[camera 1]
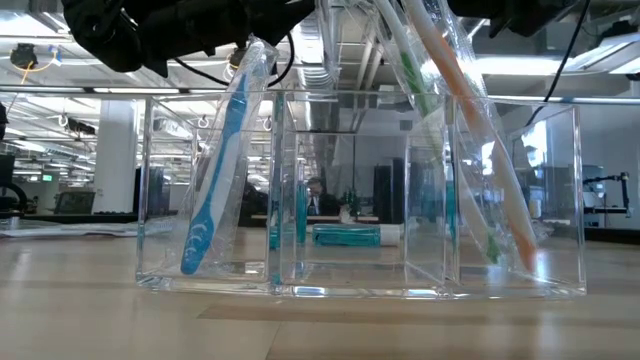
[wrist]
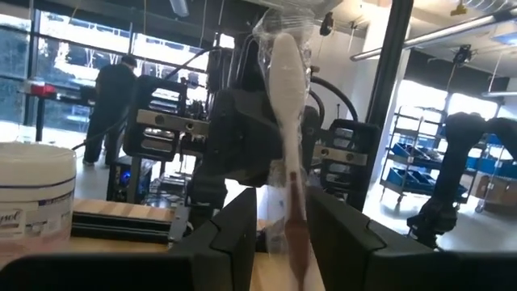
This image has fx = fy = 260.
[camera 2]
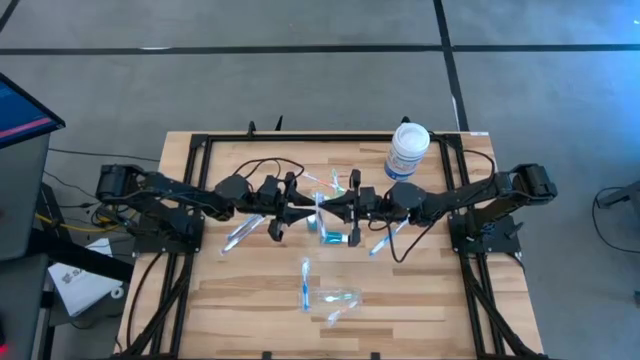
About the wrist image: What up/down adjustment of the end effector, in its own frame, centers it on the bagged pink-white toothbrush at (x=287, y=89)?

About 0.041 m up.

